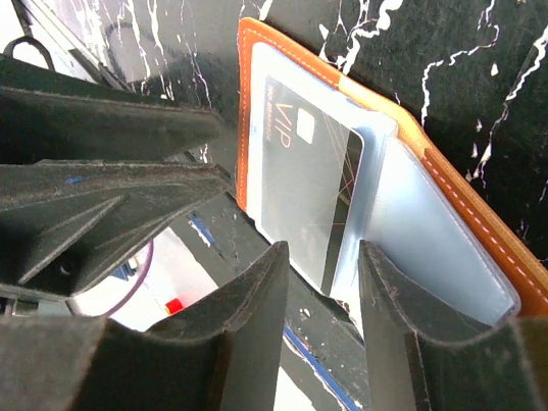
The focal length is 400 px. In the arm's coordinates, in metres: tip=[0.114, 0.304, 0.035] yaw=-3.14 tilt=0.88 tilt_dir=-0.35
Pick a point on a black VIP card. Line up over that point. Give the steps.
Black VIP card: pixel (311, 153)
Going straight down, the gripper lands at: (340, 240)
Error right in the image ~ -0.017 m
Error up in the image ~ 0.030 m
Image right, in the arm's axes = (cos(yaw), sin(yaw)) = (cos(-3.14), sin(-3.14)) = (-1.000, -0.002)
Image up, in the arm's axes = (-sin(yaw), cos(yaw)) = (0.002, -1.000)
Move = error right * image right + error up * image up = -0.017 * (-1.000, -0.002) + 0.030 * (0.002, -1.000) = (0.017, -0.030) m
Target = tip + move = (0.114, 0.304) + (0.017, -0.030) = (0.131, 0.274) m
Distance to move = sqrt(0.017**2 + (-0.030)**2) = 0.034 m
Lined up before the move (within 0.02 m)? 0.034 >= 0.02, so no
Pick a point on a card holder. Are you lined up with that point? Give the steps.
Card holder: pixel (543, 296)
Going straight down, the gripper lands at: (340, 240)
Error right in the image ~ 0.070 m
Error up in the image ~ 0.026 m, after correcting for the viewing angle (in raw pixels, the point is below the landing spot)
Image right, in the arm's axes = (cos(yaw), sin(yaw)) = (cos(-3.14), sin(-3.14)) = (-1.000, -0.002)
Image up, in the arm's axes = (-sin(yaw), cos(yaw)) = (0.002, -1.000)
Move = error right * image right + error up * image up = 0.070 * (-1.000, -0.002) + 0.026 * (0.002, -1.000) = (-0.070, -0.026) m
Target = tip + move = (0.114, 0.304) + (-0.070, -0.026) = (0.044, 0.278) m
Distance to move = sqrt((-0.070)**2 + (-0.026)**2) = 0.075 m
Lined up (within 0.02 m)? 0.075 >= 0.02, so no
